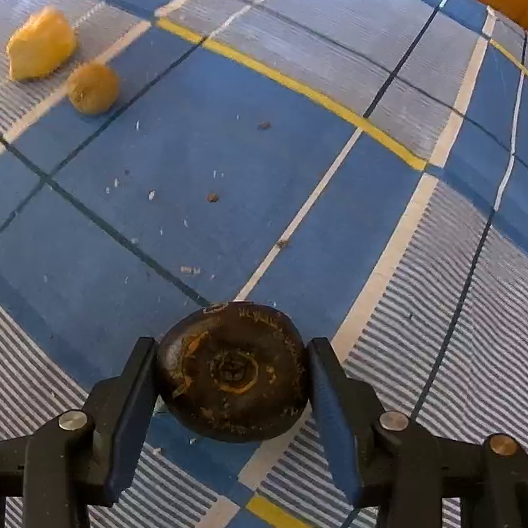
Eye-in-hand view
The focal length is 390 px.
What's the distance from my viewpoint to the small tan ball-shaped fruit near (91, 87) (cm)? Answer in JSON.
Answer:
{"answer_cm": 15.1}
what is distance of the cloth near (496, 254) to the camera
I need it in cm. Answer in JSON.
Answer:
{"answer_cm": 14.6}
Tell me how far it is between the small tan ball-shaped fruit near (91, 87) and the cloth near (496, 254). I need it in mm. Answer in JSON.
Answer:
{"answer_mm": 196}
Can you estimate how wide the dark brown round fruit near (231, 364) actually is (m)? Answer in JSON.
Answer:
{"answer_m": 0.044}
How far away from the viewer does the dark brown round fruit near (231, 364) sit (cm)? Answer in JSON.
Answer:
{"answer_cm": 10.4}
